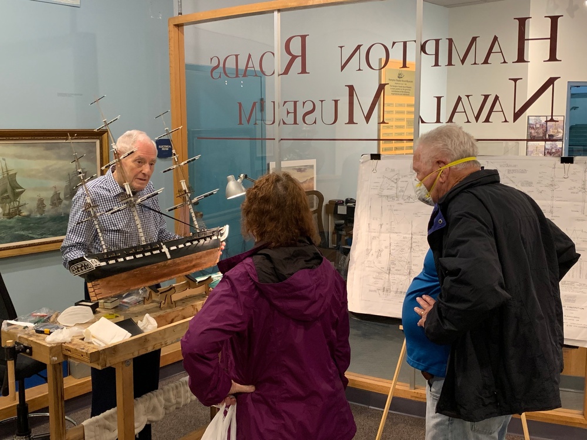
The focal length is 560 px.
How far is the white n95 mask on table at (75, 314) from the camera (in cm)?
226.0
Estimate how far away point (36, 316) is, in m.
2.33
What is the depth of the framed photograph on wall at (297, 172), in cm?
355.1
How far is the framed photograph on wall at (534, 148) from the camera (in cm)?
288.9
